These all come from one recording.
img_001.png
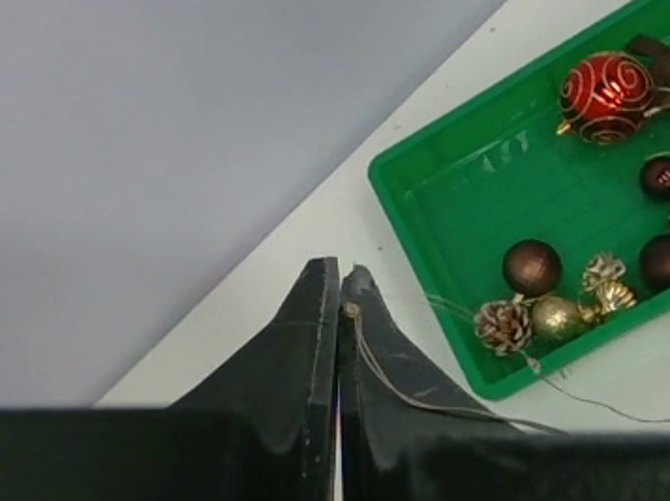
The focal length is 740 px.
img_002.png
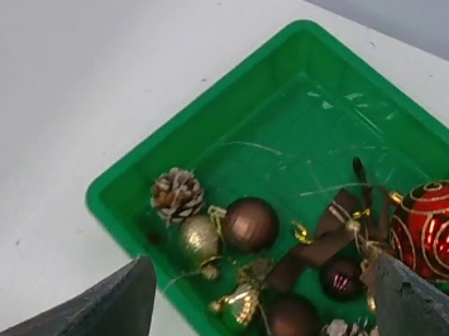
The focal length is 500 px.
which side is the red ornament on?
right
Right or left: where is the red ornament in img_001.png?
right
